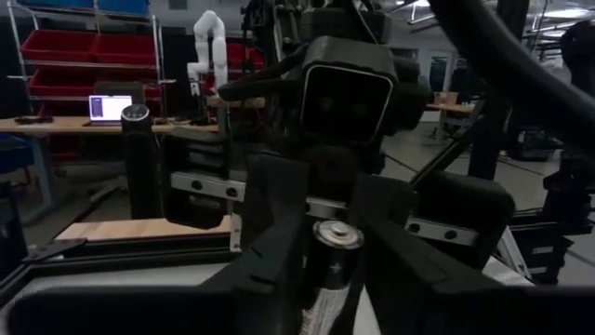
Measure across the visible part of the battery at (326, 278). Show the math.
Real size ≈ 1.3 cm
Edges: (305, 274), (349, 284)
Apparent size = √((349 - 305)² + (284 - 274)²) = 45 px
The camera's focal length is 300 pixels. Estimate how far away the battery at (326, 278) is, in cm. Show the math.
Depth = focal length · real size / apparent size = 300 · 1.3 / 45 = 8.7 cm
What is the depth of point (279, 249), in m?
0.072
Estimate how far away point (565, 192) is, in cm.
59.2
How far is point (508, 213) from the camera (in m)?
0.150
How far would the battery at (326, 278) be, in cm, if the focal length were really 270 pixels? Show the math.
Depth = focal length · real size / apparent size = 270 · 1.3 / 45 = 7.8 cm
